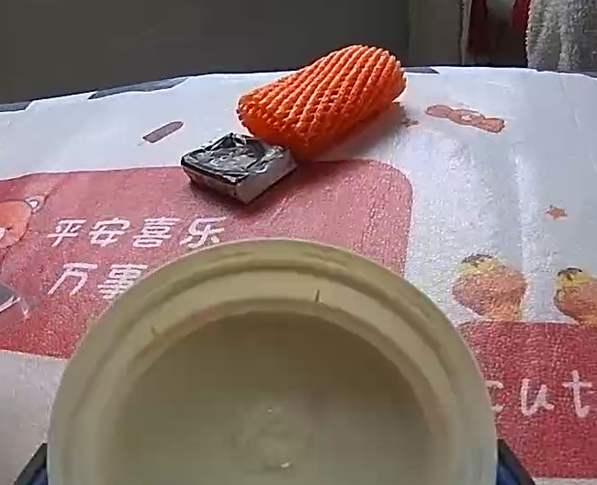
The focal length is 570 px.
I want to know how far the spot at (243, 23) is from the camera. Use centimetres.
117 centimetres
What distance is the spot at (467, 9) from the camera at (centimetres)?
96 centimetres
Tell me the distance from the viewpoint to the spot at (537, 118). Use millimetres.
378 millimetres
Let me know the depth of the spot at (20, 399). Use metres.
0.25 metres
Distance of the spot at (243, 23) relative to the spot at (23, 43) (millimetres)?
476 millimetres
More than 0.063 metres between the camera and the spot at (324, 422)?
Yes
